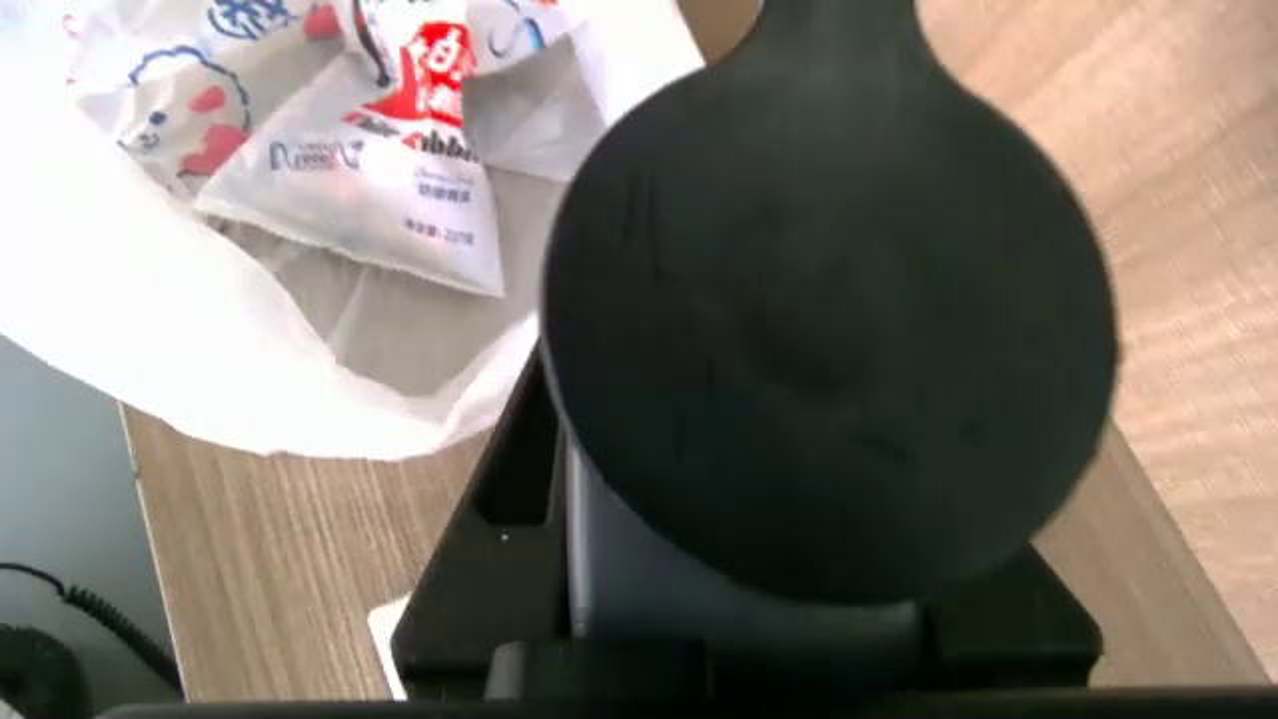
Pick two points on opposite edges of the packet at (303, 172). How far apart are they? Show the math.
Real span ≈ 12.5 cm
Opposite edges: (201, 187), (470, 148)
Apparent span = sqrt((470 - 201)^2 + (187 - 148)^2) = 272 px
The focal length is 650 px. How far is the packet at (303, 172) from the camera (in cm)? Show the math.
Depth = focal length * real span / apparent span = 650 * 12.5 / 272 = 29.9 cm
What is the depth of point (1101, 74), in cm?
32.1
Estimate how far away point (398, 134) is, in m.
0.28
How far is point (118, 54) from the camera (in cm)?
28.1
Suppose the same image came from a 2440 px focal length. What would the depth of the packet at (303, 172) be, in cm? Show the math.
Depth = focal length * real span / apparent span = 2440 * 12.5 / 272 = 112.1 cm
